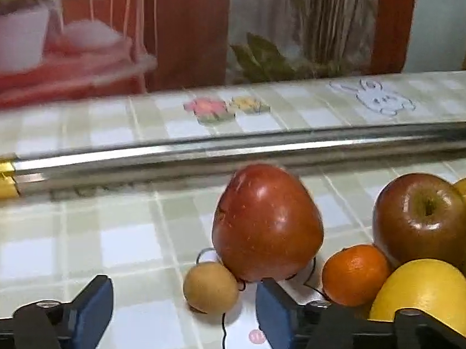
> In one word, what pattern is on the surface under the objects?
Checked
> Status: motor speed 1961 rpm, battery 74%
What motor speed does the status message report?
The motor speed is 1961 rpm.
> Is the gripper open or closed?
Open
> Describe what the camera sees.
Several round fruits, or fruit-like objects, in red, orange, yellow and tan sit on a pale checked surface with cartoon drawings. A shiny metal bar runs across behind them, and the dark tips of a gripper show at the bottom edge. Further back there is a reddish backdrop with some green leaves.
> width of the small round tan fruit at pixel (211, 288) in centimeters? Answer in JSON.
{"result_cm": 2.9}
